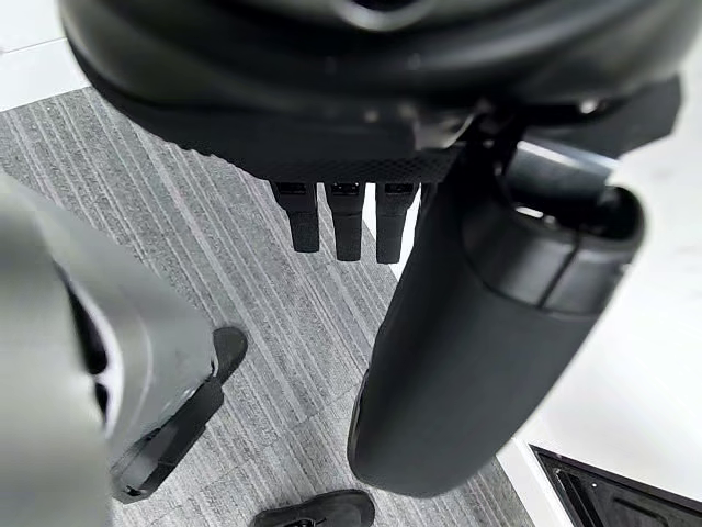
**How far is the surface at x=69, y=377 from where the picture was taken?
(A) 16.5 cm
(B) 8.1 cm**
(B)

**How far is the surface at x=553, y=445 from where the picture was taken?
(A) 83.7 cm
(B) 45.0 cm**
(B)

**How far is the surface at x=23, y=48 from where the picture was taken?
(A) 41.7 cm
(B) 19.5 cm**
(A)

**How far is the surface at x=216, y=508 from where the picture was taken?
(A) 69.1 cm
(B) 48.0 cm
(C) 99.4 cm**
(B)

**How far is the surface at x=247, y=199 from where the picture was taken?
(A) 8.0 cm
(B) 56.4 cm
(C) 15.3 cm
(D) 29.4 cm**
(B)

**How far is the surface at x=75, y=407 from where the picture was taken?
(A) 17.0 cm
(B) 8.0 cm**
(B)

